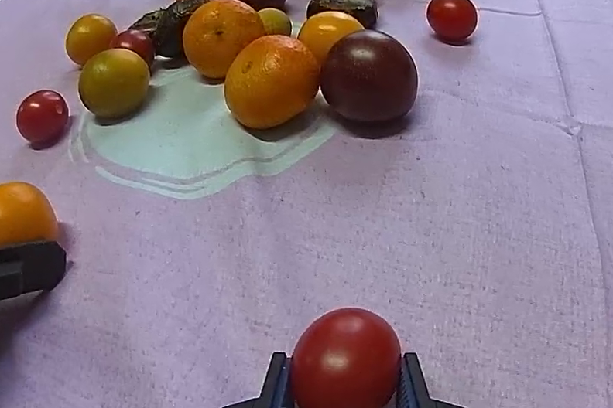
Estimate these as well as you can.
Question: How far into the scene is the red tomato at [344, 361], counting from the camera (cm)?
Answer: 10.4 centimeters

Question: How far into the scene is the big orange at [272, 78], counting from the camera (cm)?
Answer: 18.5 centimeters

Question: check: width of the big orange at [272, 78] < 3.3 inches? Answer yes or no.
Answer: Yes

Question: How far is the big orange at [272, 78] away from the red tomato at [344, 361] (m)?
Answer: 0.128 meters

